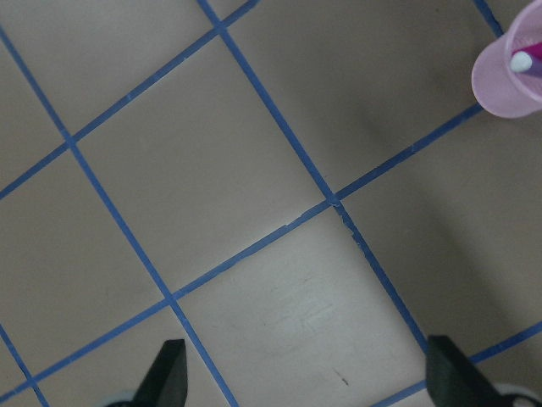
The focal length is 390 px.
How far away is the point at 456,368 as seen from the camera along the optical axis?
0.397ft

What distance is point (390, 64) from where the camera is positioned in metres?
0.475

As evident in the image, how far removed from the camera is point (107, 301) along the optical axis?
1.711 ft

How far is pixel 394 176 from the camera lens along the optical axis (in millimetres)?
482

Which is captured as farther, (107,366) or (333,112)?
(107,366)

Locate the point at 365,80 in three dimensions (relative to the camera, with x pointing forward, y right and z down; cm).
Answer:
(47.8, 11.2, -15.1)

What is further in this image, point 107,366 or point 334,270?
point 107,366

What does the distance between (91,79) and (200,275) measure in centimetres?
28.9

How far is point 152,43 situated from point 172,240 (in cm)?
25.1

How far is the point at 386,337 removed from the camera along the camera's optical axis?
49.4 centimetres

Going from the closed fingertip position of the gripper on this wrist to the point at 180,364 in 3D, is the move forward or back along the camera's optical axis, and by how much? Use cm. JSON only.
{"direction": "back", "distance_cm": 2.4}

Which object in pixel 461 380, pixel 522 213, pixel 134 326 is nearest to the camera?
pixel 461 380

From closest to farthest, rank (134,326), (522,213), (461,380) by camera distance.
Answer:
(461,380), (522,213), (134,326)

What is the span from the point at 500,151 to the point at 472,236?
108 millimetres

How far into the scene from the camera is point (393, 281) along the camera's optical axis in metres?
0.489

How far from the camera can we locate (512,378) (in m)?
0.484

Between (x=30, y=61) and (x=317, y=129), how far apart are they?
384 millimetres

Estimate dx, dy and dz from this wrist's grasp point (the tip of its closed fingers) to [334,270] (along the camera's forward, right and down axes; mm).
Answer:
(334, 65, 25)

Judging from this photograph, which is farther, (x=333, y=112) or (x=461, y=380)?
(x=333, y=112)

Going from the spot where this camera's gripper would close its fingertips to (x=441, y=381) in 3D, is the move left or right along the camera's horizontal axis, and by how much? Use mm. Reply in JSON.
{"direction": "right", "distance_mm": 44}

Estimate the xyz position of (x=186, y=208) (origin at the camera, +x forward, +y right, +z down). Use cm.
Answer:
(50.6, -11.1, 0.4)

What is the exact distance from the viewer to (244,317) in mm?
507

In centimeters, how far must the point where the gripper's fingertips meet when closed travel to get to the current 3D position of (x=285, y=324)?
35.6

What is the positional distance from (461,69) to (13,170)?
1.923ft

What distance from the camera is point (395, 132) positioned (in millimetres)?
479

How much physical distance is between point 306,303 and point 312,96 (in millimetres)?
259

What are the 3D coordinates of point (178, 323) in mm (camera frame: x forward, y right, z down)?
(515, -125, 155)
